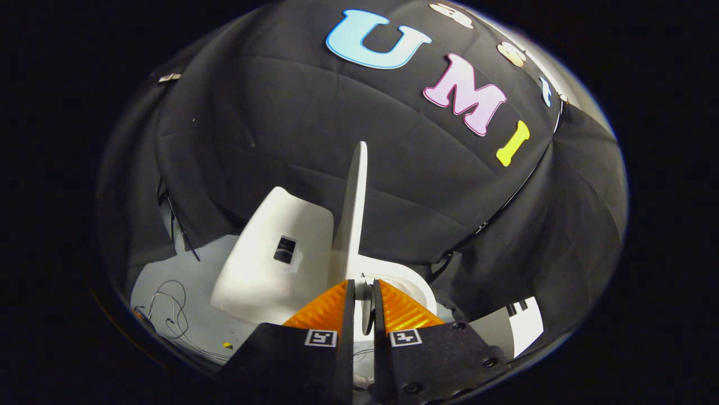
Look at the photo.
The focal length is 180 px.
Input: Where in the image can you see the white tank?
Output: (269,264)
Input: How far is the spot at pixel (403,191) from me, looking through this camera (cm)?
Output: 76.0 cm
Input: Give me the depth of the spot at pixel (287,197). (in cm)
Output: 45.0 cm
